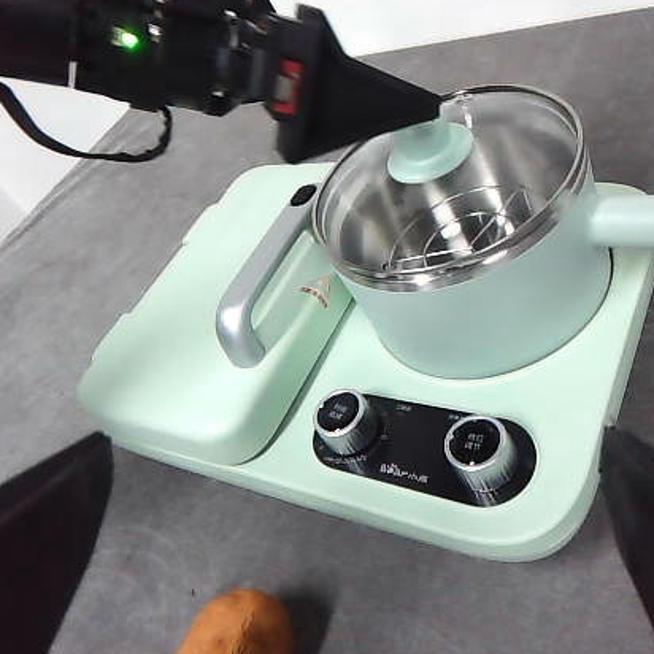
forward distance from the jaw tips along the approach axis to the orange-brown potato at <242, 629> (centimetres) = 18
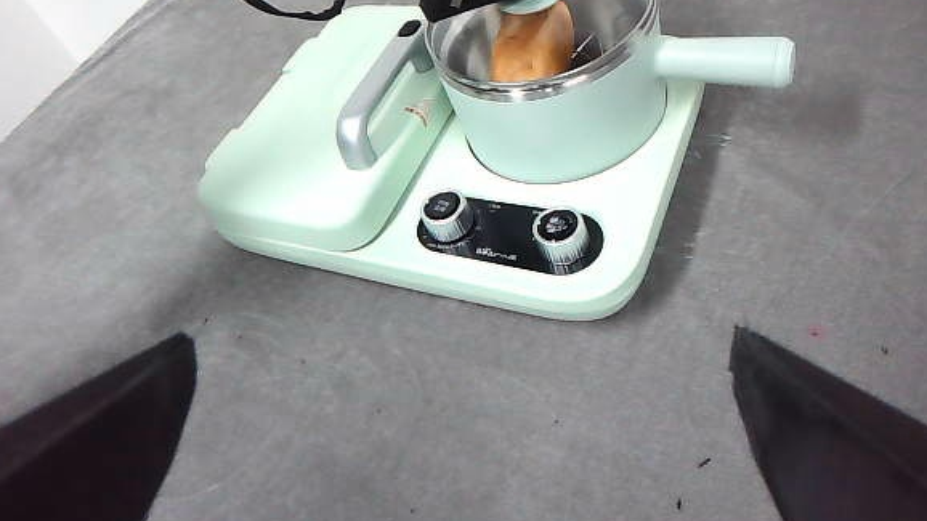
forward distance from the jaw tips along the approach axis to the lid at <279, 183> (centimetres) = 40
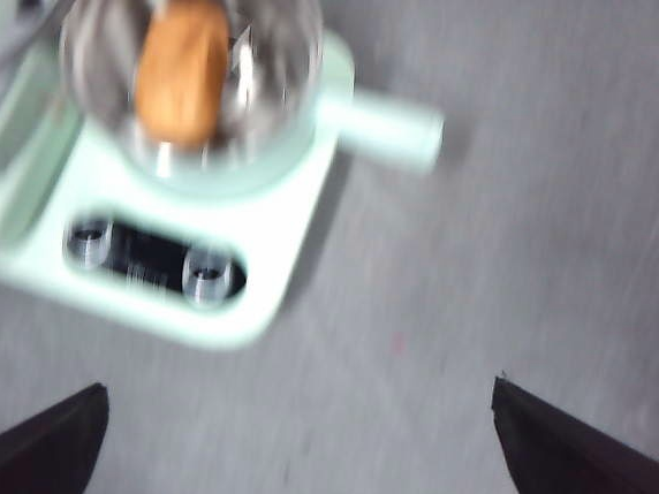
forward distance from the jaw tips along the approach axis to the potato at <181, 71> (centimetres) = 23
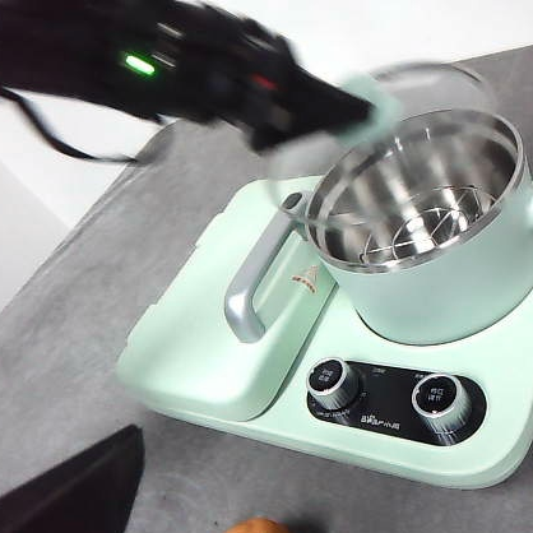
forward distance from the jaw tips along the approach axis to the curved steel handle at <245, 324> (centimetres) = 29
